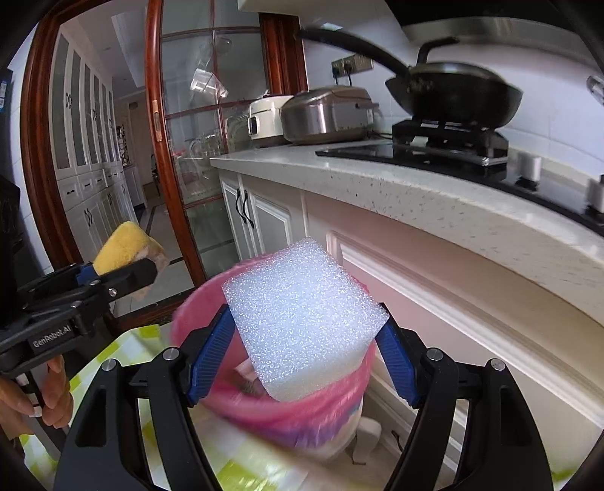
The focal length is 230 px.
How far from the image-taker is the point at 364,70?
728 millimetres

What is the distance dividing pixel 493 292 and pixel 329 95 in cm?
68.7

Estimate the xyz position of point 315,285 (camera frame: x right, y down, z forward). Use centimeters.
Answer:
(0.6, 1.7, 11.0)

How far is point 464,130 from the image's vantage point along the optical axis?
11.48 inches

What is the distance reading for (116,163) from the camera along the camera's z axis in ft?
6.968

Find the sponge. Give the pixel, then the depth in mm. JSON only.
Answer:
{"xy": [125, 249], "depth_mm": 124}

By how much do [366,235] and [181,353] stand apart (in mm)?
262

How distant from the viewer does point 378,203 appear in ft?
0.726

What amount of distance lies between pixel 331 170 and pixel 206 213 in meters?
1.100

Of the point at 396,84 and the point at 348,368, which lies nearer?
the point at 348,368

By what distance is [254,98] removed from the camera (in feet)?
3.581

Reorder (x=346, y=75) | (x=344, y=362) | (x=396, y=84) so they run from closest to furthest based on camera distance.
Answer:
(x=344, y=362) → (x=396, y=84) → (x=346, y=75)

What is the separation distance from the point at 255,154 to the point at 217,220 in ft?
2.286

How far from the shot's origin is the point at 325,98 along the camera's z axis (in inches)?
23.79

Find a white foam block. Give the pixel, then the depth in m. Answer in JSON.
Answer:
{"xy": [302, 325], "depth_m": 0.097}

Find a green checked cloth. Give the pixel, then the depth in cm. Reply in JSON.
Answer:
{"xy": [125, 351], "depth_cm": 27.5}

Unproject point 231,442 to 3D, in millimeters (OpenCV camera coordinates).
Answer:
(-74, 199, 171)

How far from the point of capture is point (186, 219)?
1.124 m

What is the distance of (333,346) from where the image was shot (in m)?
0.087

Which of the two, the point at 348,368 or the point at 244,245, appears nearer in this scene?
the point at 348,368
